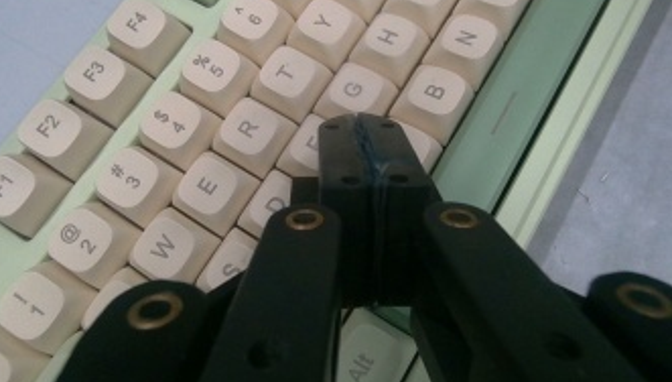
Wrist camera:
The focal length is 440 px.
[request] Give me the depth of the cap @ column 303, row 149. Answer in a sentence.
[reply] From the lens, the cap @ column 303, row 149 is about 4.5 inches away.
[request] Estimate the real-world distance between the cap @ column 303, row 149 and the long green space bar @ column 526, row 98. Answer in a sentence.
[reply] The Euclidean distance from the cap @ column 303, row 149 to the long green space bar @ column 526, row 98 measures 2.3 inches.
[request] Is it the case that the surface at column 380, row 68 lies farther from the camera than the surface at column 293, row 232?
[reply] Yes
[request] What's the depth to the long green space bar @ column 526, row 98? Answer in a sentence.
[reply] The long green space bar @ column 526, row 98 has a depth from the camera of 4.5 inches.
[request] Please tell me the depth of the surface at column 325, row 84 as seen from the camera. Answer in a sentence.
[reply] The camera sees the surface at column 325, row 84 at a depth of 4.9 inches.
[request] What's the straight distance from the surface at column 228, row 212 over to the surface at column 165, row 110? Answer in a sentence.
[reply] Taking depth into account, the surface at column 228, row 212 and the surface at column 165, row 110 are 1.3 inches apart.
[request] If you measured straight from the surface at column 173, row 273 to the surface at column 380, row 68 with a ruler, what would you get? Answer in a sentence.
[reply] The direct distance between the surface at column 173, row 273 and the surface at column 380, row 68 works out to 3.0 inches.
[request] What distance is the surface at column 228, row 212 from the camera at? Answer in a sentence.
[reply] In camera coordinates, the surface at column 228, row 212 has a depth of 4.5 inches.
